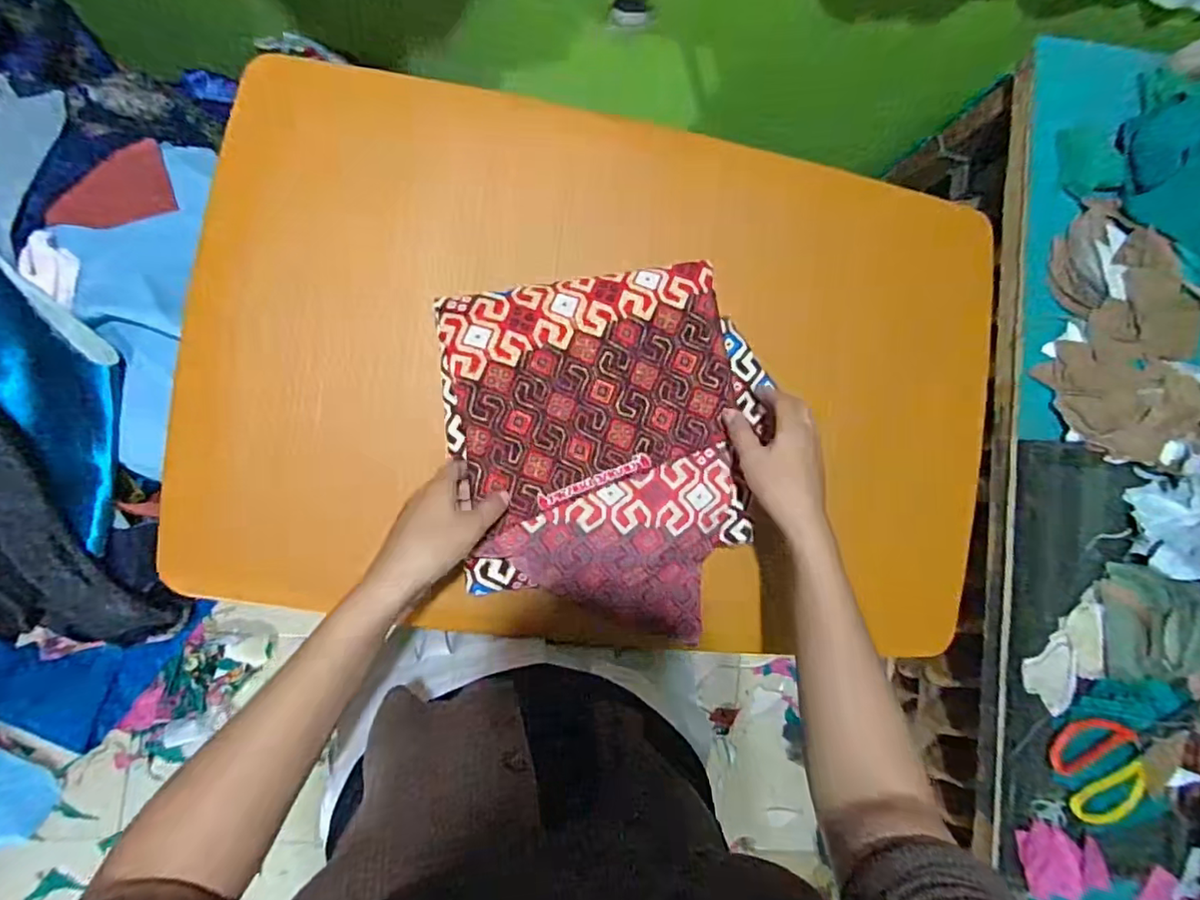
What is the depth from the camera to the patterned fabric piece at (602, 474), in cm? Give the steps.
Edge pixels: (681, 262), (681, 643)
True size across the line of sight ≈ 33.5 cm
Size in pixels = 643 - 262 = 381 px
Focal length ≈ 580 px
Depth = focal length * true size / size in pixels = 580 * 33.5 / 381 = 51.0 cm
